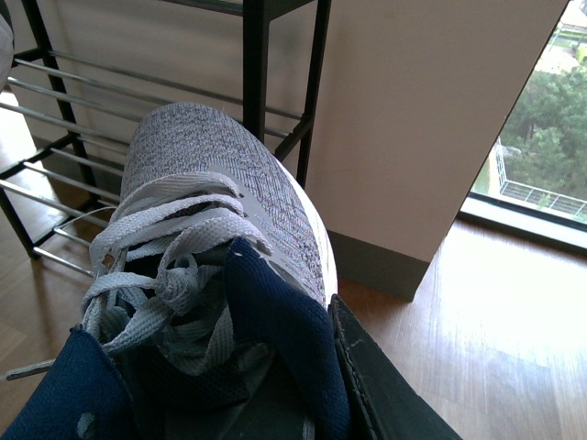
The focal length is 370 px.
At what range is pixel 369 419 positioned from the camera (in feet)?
0.197

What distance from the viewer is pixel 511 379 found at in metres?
0.681

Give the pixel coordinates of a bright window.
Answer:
(540,118)

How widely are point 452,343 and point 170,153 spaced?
0.730m

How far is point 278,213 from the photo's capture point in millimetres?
132

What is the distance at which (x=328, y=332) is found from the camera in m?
0.071

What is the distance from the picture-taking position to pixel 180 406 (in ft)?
0.303

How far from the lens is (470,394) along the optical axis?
2.123 feet

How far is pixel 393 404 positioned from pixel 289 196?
0.096 m

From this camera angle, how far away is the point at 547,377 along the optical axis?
0.694 m

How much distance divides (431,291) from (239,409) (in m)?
0.812

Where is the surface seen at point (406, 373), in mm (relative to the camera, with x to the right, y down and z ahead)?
(208, 275, 669)

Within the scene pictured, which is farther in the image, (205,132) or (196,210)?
(205,132)

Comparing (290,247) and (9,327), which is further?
(9,327)

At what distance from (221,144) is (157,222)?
0.189 feet

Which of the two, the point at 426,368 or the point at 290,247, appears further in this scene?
the point at 426,368

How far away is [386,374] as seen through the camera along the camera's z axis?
0.068 m

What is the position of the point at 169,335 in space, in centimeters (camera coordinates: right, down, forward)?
(-3.3, 2.9, 9.5)
